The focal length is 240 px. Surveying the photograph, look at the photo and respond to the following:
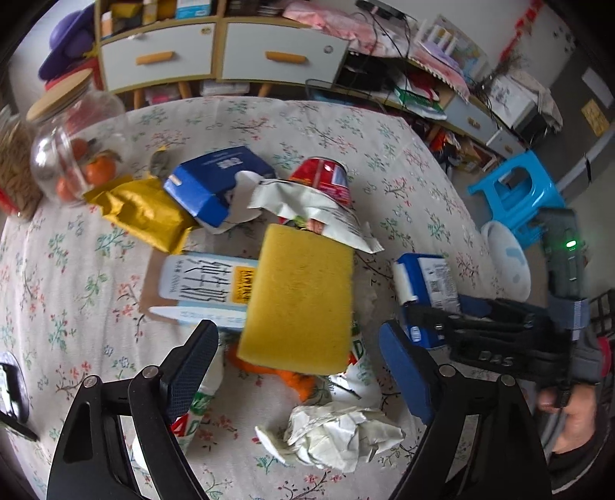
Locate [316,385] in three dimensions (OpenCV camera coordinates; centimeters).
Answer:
(1.3, 10.0, 16.5)

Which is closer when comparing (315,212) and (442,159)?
(315,212)

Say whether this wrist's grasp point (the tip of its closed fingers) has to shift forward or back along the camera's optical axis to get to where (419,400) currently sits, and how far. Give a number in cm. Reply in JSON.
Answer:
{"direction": "back", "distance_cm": 6.8}

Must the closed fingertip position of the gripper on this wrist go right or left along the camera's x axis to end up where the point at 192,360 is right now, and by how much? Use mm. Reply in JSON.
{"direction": "left", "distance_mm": 42}

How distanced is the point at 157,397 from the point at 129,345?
12.0cm

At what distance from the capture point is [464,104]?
69.9 centimetres

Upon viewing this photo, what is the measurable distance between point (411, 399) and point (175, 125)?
353 mm

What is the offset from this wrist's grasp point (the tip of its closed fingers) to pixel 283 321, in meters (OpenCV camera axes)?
(-0.009, -0.002, -0.014)

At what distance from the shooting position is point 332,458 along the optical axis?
99 mm

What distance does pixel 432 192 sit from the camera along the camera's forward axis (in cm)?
31.5

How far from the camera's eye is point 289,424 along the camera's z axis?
0.141 meters

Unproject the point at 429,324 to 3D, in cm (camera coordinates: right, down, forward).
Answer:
(10.2, 5.2, 15.9)

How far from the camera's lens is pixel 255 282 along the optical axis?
12.5 cm

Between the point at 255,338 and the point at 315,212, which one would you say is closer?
the point at 255,338

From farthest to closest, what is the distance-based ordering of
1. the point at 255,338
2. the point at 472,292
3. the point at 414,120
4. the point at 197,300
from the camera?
the point at 414,120 → the point at 472,292 → the point at 197,300 → the point at 255,338

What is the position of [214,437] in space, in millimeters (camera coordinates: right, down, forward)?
(-64, 132, 127)

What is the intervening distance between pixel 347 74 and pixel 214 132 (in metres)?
0.643

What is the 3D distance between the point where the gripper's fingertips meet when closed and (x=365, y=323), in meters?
0.077

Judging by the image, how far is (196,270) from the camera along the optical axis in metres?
0.147

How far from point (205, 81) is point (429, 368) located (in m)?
0.854

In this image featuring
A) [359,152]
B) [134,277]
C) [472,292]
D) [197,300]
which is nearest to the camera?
[197,300]

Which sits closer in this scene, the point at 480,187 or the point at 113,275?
the point at 113,275

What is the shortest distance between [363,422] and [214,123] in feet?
1.132

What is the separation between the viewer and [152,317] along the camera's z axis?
13.0 cm

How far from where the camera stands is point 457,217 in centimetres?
30.8

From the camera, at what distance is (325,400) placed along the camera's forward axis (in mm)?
162

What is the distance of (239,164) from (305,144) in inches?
4.55
